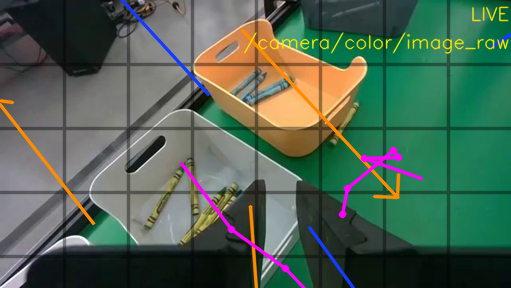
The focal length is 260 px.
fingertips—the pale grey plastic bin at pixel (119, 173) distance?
24.0 cm
